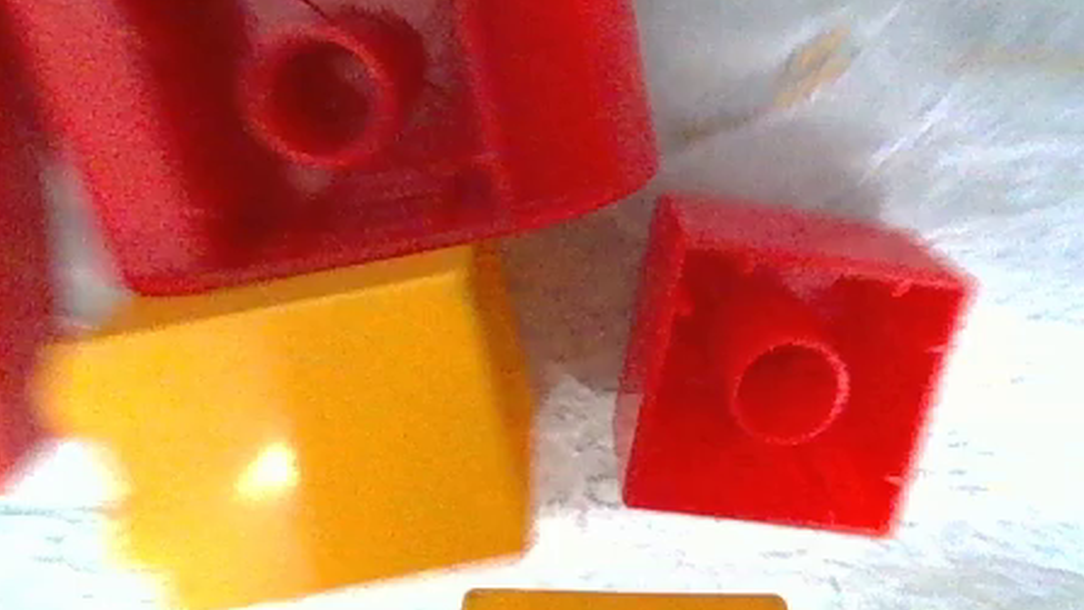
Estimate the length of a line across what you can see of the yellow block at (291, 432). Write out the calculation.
True span ≈ 3.2 cm
Edges: (265, 282), (318, 589)
Span in the image = √((318 − 265)² + (589 − 282)²) = 312 px
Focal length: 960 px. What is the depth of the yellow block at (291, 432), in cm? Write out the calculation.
Depth = focal length × true span / span in the image = 960 × 3.2 / 312 = 9.8 cm
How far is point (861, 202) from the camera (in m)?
0.119
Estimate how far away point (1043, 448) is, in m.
0.133
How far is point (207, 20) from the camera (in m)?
0.097
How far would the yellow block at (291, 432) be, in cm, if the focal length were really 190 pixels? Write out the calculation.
Depth = focal length × true span / span in the image = 190 × 3.2 / 312 = 1.9 cm
